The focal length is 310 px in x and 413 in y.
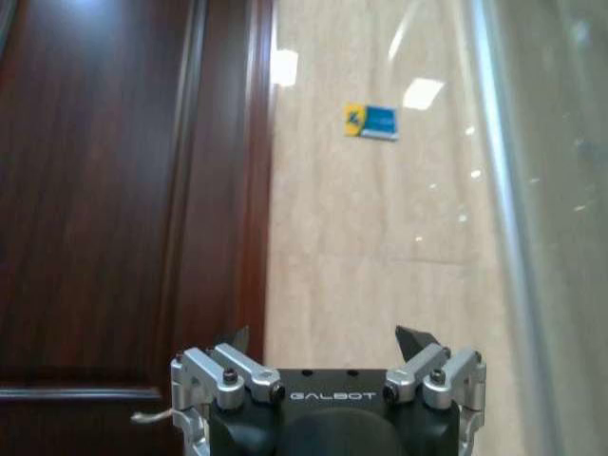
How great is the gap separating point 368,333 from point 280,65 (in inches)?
17.47

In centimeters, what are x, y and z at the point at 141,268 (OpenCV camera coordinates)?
(-36.0, 5.6, 67.1)

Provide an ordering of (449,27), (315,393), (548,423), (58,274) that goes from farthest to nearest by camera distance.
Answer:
(449,27), (58,274), (548,423), (315,393)

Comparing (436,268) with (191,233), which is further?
(191,233)

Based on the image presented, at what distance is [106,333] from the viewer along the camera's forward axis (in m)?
0.62

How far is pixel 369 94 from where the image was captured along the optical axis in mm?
673

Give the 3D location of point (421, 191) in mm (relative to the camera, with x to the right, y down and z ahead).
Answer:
(236, -66, 641)

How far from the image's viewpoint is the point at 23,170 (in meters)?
0.68

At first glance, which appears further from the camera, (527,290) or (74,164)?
(74,164)

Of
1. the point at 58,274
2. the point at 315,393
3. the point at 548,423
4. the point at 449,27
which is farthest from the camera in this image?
the point at 449,27

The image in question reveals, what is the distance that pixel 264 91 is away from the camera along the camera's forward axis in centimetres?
65.1

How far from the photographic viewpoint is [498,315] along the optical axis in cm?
61.0

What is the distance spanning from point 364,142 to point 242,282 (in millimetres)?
324

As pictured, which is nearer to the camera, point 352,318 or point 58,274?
point 352,318

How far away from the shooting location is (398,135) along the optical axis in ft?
2.17

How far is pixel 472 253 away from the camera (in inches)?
24.86

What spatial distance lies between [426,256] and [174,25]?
782mm

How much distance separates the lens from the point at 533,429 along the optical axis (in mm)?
545

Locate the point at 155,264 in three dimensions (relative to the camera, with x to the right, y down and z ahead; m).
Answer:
(-0.334, 0.050, 0.681)

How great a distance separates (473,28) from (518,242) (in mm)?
425

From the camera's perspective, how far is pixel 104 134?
72.5 centimetres

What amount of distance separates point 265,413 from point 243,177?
55.5cm

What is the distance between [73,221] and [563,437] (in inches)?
39.16
